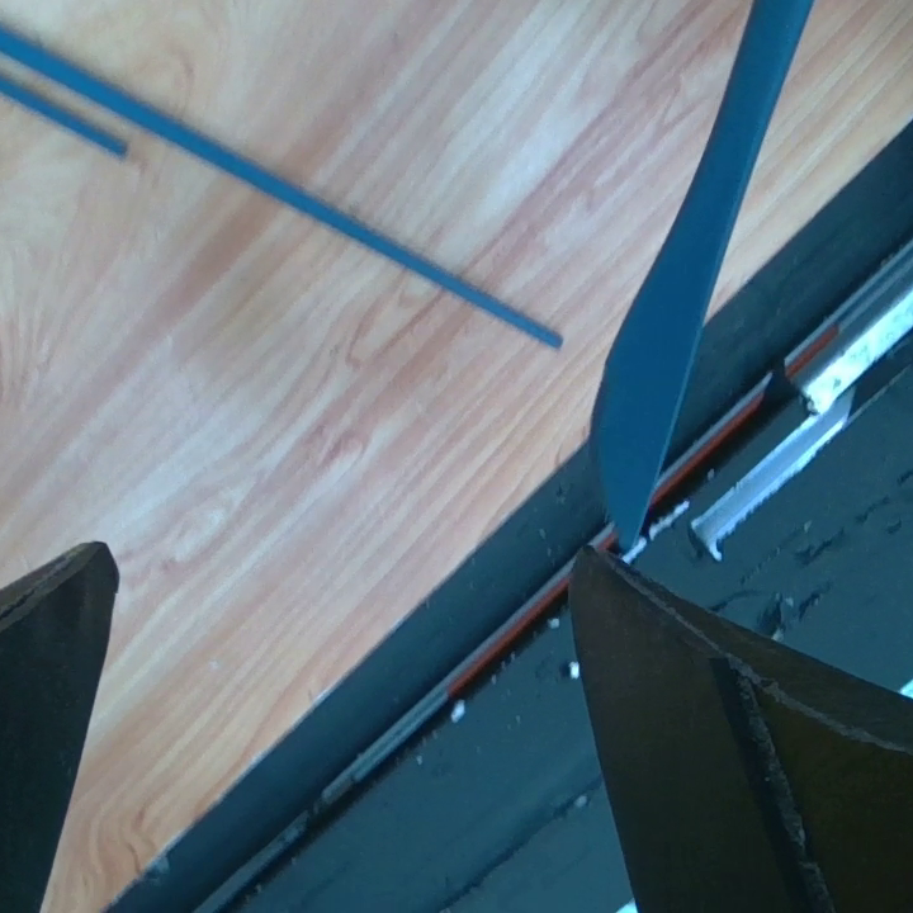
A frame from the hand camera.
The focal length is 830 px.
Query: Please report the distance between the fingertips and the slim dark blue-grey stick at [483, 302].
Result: approximately 126 millimeters
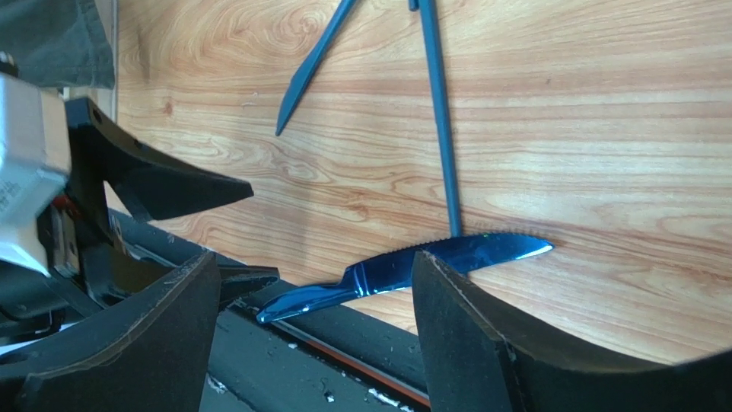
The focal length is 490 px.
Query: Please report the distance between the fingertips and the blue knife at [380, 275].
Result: approximately 120 millimeters
